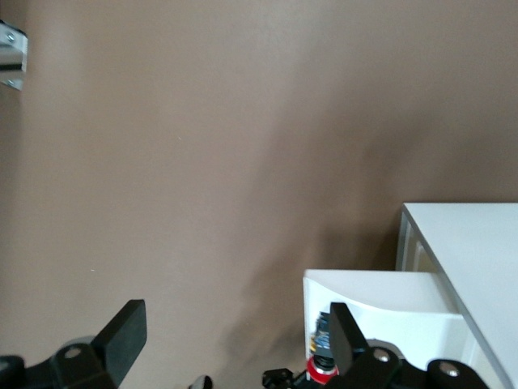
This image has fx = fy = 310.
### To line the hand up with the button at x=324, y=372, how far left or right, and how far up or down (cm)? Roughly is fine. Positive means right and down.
(8, 16)

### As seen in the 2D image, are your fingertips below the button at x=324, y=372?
no

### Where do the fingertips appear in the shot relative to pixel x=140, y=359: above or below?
above

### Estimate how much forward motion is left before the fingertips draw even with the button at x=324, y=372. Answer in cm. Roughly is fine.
17

